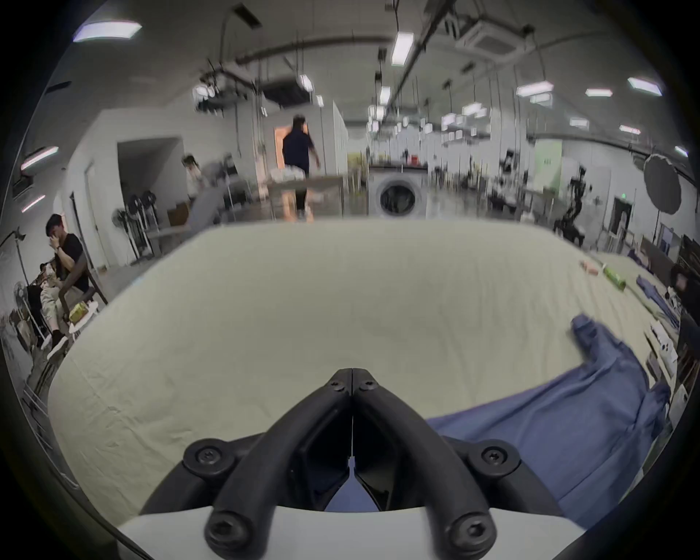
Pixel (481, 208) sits 4.05 m from the camera.
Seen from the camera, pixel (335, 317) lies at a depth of 0.35 m.
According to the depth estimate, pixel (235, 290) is 0.43 m from the camera.
